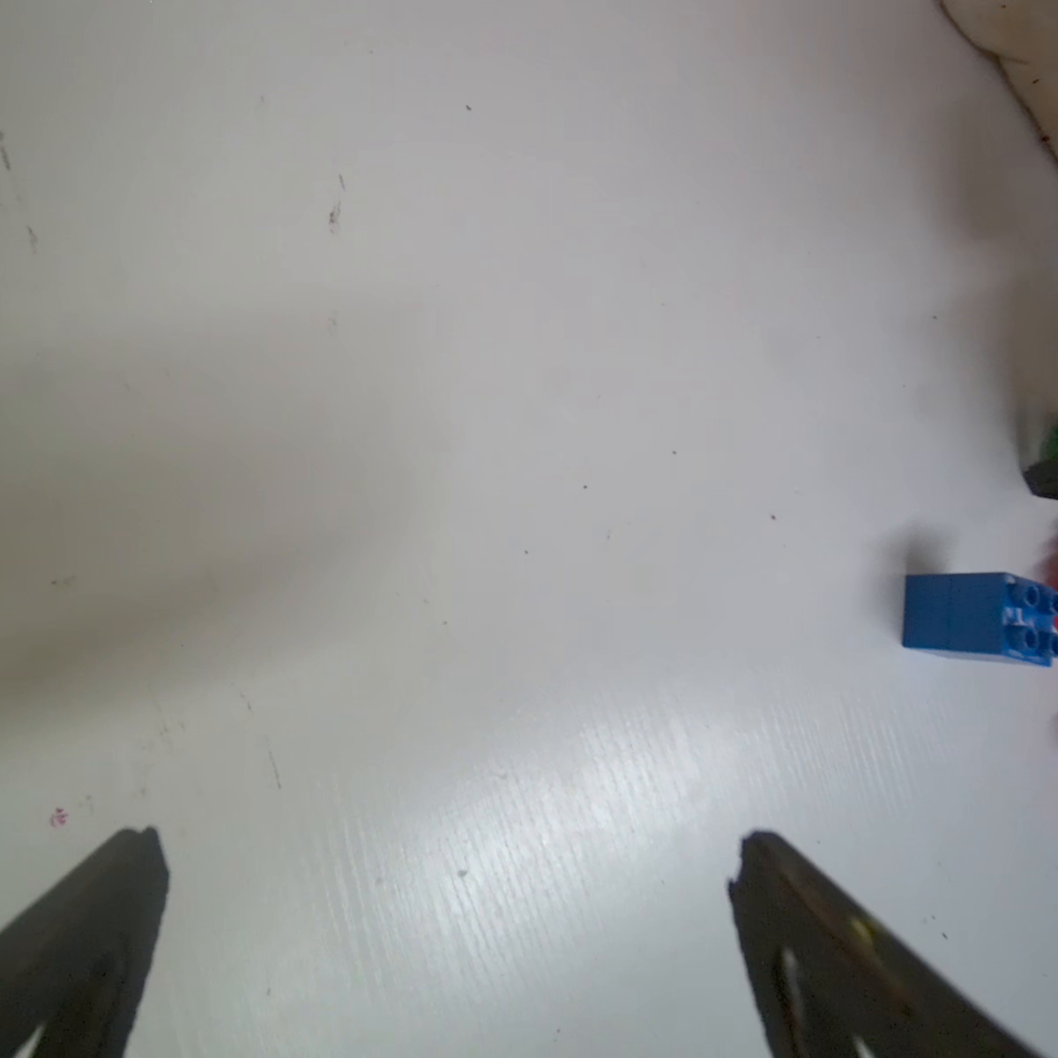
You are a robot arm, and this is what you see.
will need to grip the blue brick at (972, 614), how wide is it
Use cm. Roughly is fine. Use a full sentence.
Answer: To grasp the blue brick at (972, 614), the gripper must open about 3 cm.
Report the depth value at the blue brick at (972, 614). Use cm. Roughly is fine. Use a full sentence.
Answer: The depth of the blue brick at (972, 614) is 24 cm.
